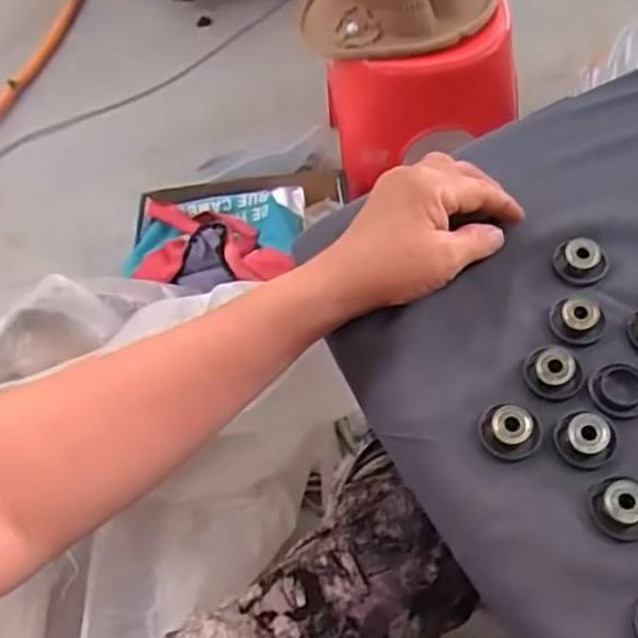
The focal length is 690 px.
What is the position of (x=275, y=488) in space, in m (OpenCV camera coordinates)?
(-0.040, 0.166, 0.675)

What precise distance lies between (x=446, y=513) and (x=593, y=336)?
0.446 feet

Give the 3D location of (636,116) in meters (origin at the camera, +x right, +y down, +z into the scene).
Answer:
(0.240, -0.153, 0.500)

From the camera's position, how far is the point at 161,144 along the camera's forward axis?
142.9 centimetres

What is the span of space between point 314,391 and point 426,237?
252 millimetres

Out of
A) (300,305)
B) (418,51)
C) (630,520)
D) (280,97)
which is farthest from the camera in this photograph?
(280,97)

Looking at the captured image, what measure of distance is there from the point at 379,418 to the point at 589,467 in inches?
4.65

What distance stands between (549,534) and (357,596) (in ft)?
0.450

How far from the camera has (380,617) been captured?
41.3 centimetres

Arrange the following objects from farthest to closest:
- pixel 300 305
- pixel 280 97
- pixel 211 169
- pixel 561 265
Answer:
1. pixel 280 97
2. pixel 211 169
3. pixel 561 265
4. pixel 300 305

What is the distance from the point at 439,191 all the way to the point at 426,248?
3.5cm

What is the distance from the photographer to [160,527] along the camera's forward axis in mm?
709

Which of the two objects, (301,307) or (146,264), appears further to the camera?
(146,264)

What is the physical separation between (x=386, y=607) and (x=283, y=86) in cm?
116.6

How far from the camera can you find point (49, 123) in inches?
56.76

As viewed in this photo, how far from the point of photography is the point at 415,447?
14.49 inches

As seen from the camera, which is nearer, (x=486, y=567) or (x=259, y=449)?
(x=486, y=567)

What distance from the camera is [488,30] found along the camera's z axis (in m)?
0.975

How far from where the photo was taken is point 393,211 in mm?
393

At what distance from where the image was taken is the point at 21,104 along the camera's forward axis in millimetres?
1432

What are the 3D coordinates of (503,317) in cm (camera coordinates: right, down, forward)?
(11.4, -0.1, 41.0)

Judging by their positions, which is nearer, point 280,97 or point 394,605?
point 394,605

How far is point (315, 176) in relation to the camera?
42.80 inches
